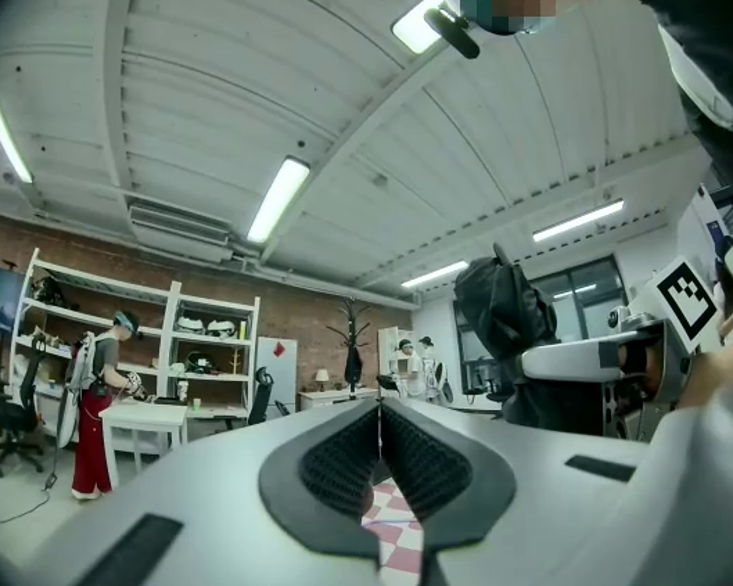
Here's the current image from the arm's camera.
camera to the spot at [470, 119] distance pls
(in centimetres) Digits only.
129.2
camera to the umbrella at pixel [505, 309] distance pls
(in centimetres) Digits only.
17.5
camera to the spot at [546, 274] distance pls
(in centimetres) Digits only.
342.7
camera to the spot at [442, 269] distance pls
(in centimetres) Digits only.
314.9
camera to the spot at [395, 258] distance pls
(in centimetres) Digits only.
358.5
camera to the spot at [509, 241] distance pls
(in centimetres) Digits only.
298.2
